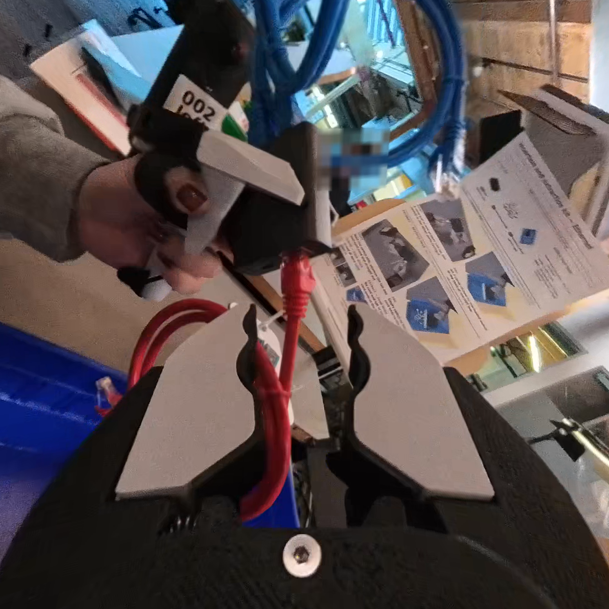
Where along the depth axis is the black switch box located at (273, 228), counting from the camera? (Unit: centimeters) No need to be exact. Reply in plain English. The black switch box located at (273, 228) sits about 16 cm away.
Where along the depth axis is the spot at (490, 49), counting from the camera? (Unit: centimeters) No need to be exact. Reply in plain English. The spot at (490, 49) sits about 446 cm away.
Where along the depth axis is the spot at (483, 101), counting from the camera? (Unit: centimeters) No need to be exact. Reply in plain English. The spot at (483, 101) sits about 497 cm away.
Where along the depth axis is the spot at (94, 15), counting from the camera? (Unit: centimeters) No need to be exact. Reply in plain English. The spot at (94, 15) sits about 262 cm away.
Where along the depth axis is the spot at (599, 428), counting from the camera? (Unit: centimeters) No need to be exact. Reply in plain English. The spot at (599, 428) sits about 404 cm away.
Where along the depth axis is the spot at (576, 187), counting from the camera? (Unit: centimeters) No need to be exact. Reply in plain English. The spot at (576, 187) sits about 52 cm away.
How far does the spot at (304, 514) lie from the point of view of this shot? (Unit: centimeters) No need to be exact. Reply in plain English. Its depth is about 53 cm.
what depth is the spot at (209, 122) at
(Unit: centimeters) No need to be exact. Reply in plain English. 25 cm from the camera.
